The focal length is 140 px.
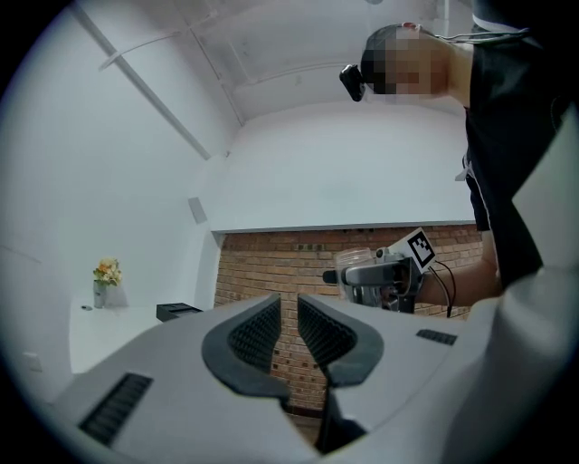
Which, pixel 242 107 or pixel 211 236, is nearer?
pixel 211 236

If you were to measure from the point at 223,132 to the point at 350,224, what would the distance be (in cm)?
165.9

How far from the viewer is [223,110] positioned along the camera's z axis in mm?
1252

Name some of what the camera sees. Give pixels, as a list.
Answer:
- cup (355,260)

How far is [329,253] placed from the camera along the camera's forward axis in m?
0.912

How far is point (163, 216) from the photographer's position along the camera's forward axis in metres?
0.802

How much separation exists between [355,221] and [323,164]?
0.518 m

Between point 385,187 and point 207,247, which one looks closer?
point 385,187

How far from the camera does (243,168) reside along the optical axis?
1.215 metres

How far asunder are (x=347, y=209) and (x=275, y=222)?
486mm

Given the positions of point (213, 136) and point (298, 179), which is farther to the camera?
point (213, 136)

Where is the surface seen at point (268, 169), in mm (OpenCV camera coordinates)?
(-179, -532, 1121)

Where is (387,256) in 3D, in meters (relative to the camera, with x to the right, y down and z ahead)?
(0.177, 0.048, 0.212)

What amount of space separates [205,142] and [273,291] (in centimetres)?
148.7

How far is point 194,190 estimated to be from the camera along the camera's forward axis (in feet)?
3.316

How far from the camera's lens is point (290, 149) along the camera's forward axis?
1133 millimetres

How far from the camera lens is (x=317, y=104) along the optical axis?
1.323 meters

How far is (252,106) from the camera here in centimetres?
141.6
